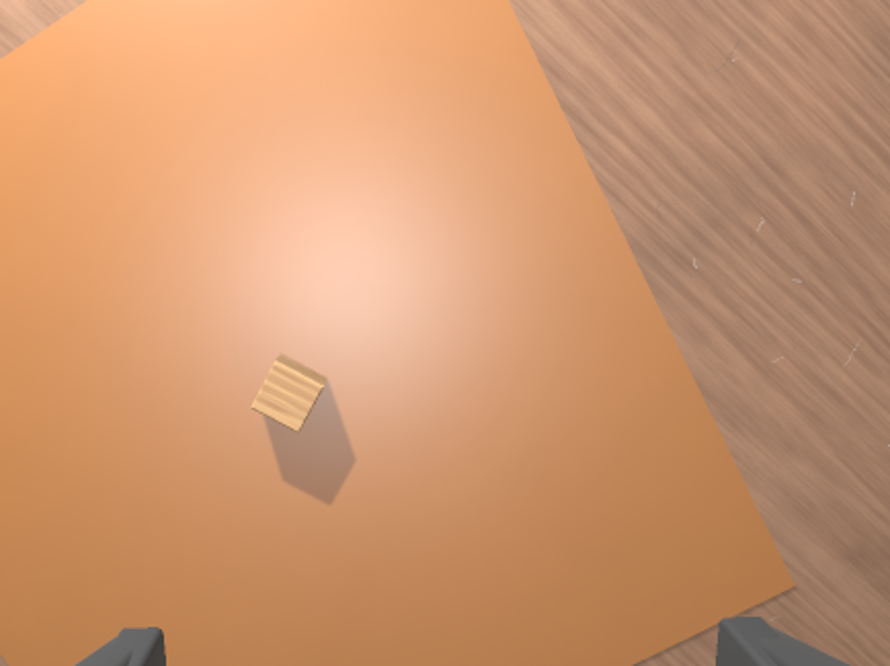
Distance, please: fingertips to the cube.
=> 23.7 centimeters
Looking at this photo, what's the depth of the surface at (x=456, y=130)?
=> 37.4 centimeters
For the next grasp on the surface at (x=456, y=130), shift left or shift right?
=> Right
